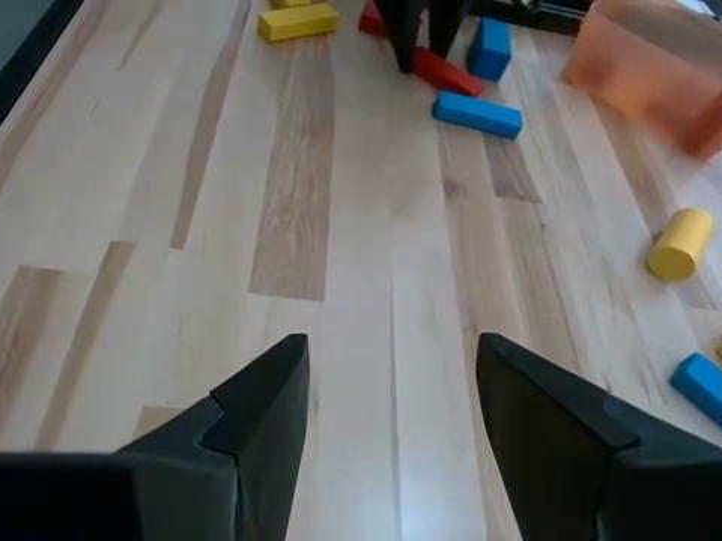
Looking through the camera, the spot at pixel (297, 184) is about 0.352 m away.
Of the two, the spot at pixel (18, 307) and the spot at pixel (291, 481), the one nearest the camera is the spot at pixel (291, 481).
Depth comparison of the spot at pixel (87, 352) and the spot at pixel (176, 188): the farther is the spot at pixel (176, 188).
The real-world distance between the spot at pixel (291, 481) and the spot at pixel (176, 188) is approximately 0.279 m.
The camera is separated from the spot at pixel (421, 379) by 0.283 m.
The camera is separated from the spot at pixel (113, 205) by 0.307 m.
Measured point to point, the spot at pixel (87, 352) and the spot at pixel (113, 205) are 0.104 m apart.
